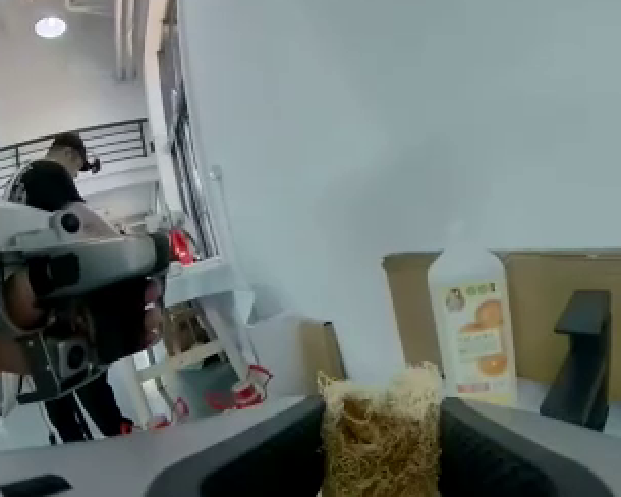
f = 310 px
**Question:** Distance of the scrubber located at (377,453) from the lens (inches)? Round it.
**Answer:** Somewhere near 4 inches.

**Question:** How much distance separates the camera from the point at (550,157) (inches)? Round it.
**Answer:** Roughly 13 inches from the viewpoint.

**Question:** Taking 7.7 inches as the threshold, is the point at (595,261) beyond it from the camera? Write 1 for yes and 0 for no.
**Answer:** 1

**Question:** From where the camera sits, does the point at (385,324) lie nearer than the point at (159,78)? Write 1 for yes and 0 for no.
**Answer:** 1

**Question:** Tell me whether the point at (373,170) is closer to the camera than the point at (145,333). Write 1 for yes and 0 for no.
**Answer:** 0

**Question:** Work out how far the point at (159,78) is from the scrubber located at (377,453). I need it in inches. Round it.
**Answer:** It's about 294 inches.

**Question:** depth of the point at (567,145)
I need it in inches. Round it.
**Answer:** It's roughly 12 inches from the lens.

